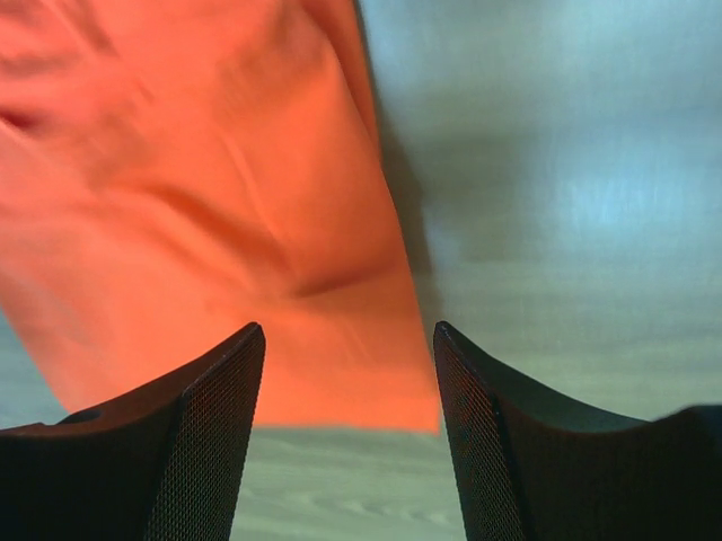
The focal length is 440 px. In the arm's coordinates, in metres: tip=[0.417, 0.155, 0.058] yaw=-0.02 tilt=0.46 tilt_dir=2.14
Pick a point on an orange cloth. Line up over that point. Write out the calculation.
Orange cloth: pixel (203, 203)
Where the gripper would land: (371, 282)
Gap right in the picture: about -0.071 m
Gap up in the picture: about 0.029 m
Picture right, in the arm's axes = (cos(yaw), sin(yaw)) = (cos(-0.02), sin(-0.02)) = (1.000, -0.020)
Picture up, in the arm's axes = (-sin(yaw), cos(yaw)) = (0.020, 1.000)
Move = gap right * picture right + gap up * picture up = -0.071 * (1.000, -0.020) + 0.029 * (0.020, 1.000) = (-0.070, 0.030) m
Target = tip + move = (0.417, 0.155) + (-0.070, 0.030) = (0.347, 0.185) m
Distance to move = sqrt((-0.070)^2 + 0.030^2) = 0.076 m
Lined up to begin with (within 0.02 m)? 0.076 >= 0.02, so no
